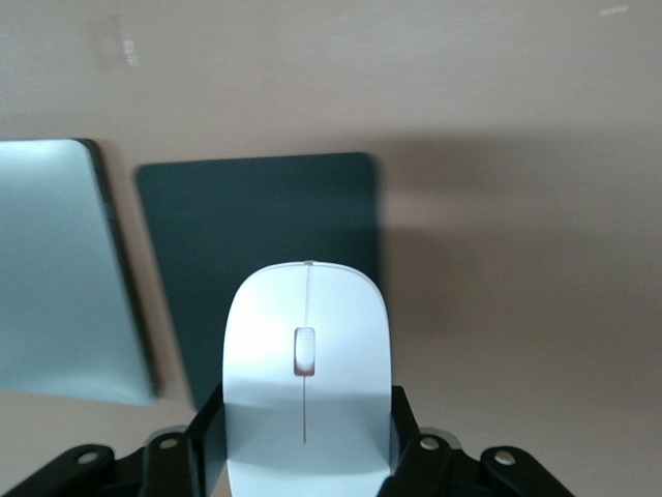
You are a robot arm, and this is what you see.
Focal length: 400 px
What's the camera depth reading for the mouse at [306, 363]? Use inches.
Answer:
5.2
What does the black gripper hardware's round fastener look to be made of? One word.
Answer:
Metal
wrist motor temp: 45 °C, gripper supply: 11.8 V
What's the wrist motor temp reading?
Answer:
45 °C
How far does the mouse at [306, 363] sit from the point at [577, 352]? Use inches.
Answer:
7.8
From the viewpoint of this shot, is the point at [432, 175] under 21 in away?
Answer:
yes
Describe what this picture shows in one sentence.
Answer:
A white computer mouse sits between black gripper fingers above a beige surface, with a dark rounded pad behind it and a flat silver device at the left edge.
